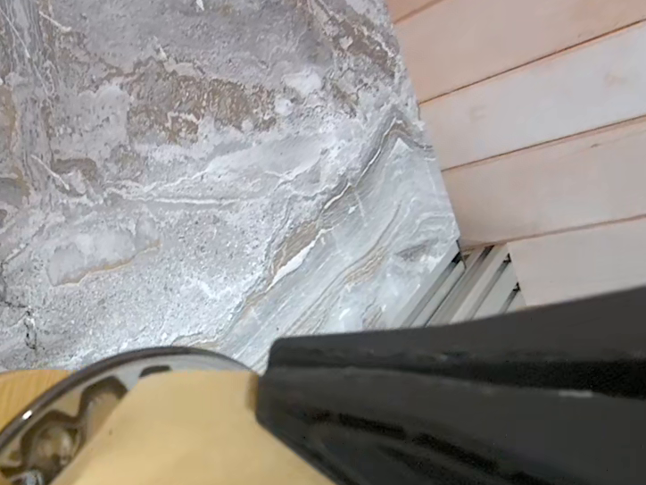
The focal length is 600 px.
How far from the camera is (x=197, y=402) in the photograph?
0.117 m

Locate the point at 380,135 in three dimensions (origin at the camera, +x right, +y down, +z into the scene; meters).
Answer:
(0.036, -0.073, 0.494)

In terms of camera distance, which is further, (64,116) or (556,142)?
(556,142)

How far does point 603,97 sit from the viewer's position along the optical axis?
55.8 centimetres

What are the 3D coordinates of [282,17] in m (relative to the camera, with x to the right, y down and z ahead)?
(-0.031, -0.135, 0.416)

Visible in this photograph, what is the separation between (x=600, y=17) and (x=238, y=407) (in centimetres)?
49.7

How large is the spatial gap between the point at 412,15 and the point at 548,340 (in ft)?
1.684

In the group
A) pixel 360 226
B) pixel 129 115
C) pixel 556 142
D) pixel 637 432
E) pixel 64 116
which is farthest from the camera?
pixel 556 142

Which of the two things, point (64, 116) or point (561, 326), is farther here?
point (64, 116)

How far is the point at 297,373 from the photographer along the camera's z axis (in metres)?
0.124

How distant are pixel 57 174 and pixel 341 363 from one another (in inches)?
7.74

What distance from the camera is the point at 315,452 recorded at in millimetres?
130

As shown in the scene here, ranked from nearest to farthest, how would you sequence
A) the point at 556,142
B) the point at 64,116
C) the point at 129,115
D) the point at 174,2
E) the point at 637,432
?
1. the point at 637,432
2. the point at 64,116
3. the point at 129,115
4. the point at 174,2
5. the point at 556,142

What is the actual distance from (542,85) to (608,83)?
0.044m

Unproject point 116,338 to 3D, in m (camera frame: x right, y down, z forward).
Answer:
(-0.102, 0.044, 0.280)

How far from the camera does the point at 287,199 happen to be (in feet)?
1.305

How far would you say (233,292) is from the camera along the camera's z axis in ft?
1.145

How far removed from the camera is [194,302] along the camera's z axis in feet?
1.064

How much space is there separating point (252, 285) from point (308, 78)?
0.480 feet

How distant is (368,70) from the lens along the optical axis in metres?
0.491

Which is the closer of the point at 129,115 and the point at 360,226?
the point at 129,115

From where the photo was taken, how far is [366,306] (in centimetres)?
45.3

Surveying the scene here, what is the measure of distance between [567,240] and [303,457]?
53.2cm
